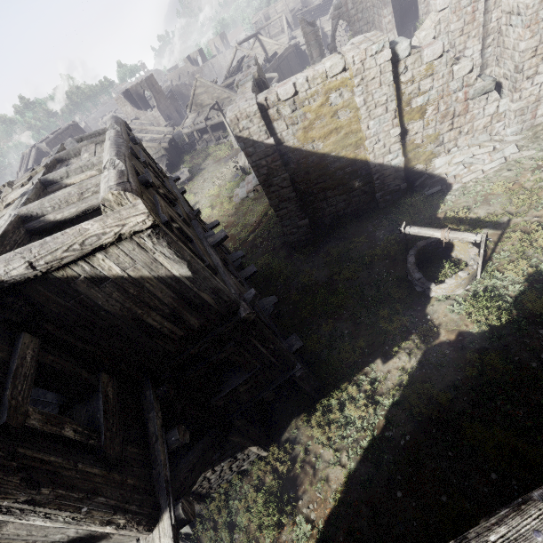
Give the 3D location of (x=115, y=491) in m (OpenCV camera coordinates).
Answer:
(-1.87, 2.63, 3.36)

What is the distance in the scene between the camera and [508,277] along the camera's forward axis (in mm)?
8257

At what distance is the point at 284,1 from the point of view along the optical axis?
5373cm

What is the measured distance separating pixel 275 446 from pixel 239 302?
5.49 metres

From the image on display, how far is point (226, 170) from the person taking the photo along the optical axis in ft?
93.9

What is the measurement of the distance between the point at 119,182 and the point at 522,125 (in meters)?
14.9

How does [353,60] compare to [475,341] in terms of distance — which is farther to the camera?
[353,60]

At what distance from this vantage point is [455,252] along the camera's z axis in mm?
9695

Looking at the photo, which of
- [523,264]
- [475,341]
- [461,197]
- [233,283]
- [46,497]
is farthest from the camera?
[461,197]

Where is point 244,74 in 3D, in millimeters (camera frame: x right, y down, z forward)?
(-1395, -10220, 14829)

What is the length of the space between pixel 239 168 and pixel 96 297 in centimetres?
2375

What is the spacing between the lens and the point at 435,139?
39.3ft

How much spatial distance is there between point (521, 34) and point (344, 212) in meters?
8.25

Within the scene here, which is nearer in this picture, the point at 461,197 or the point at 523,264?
the point at 523,264

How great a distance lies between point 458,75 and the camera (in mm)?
10438

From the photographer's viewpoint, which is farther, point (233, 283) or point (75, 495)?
point (233, 283)

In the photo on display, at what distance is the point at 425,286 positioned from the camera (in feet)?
30.4

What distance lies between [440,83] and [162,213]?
37.8 ft

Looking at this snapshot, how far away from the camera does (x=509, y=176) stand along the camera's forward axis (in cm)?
1070

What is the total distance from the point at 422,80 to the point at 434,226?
17.4 ft

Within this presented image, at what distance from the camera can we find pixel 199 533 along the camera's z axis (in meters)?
7.84

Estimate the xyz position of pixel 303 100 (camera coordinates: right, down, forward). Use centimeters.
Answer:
(120, -643, 1081)

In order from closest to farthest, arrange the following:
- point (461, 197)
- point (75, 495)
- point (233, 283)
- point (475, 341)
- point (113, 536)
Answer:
point (75, 495) → point (113, 536) → point (233, 283) → point (475, 341) → point (461, 197)
